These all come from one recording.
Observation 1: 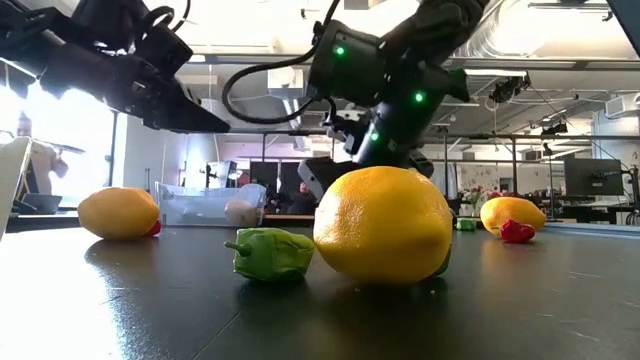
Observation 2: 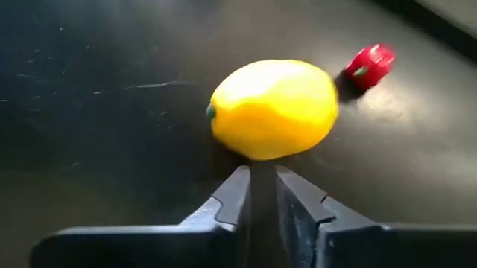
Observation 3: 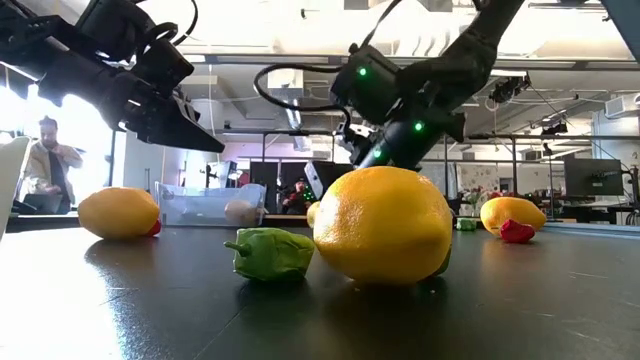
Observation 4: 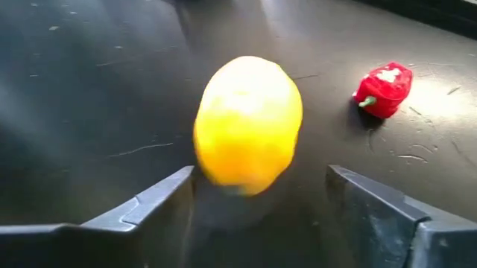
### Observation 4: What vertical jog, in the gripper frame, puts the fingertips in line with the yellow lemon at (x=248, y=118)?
up by 1.2 inches

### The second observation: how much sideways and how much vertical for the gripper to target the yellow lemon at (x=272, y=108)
right by 0.1 inches and up by 1.1 inches

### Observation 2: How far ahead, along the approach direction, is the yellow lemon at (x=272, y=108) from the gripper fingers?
0.3 inches

